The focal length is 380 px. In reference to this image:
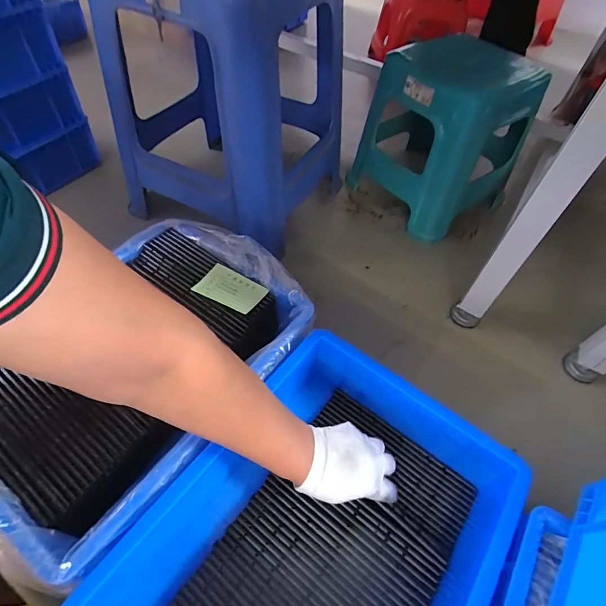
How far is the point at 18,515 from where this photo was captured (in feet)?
1.233

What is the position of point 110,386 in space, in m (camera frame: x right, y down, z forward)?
(-0.132, 0.057, 0.260)

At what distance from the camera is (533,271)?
782 mm

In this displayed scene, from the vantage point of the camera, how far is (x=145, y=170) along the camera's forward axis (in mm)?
698

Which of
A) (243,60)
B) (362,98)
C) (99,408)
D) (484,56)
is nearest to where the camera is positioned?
(99,408)

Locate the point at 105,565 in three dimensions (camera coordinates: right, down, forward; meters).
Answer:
(-0.188, 0.248, 0.360)

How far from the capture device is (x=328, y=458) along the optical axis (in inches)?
16.24

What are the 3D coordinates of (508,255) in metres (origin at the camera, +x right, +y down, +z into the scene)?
(0.288, -0.066, 0.534)

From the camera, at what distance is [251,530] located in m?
0.452

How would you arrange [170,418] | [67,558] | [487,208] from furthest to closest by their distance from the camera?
1. [487,208]
2. [67,558]
3. [170,418]

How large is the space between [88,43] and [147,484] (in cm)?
163.1

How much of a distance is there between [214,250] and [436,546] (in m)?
0.501

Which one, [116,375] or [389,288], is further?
[389,288]

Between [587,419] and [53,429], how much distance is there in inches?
28.81

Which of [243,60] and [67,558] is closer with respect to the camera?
[67,558]

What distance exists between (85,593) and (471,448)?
425 millimetres

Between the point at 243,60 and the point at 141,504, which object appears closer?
the point at 141,504

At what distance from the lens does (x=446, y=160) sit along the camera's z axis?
717 mm

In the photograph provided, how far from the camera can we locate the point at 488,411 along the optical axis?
60.7cm

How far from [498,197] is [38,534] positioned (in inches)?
38.06

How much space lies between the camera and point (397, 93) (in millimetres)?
658

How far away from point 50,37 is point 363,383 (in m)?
0.844

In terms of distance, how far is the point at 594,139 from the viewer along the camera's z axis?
37.2 cm
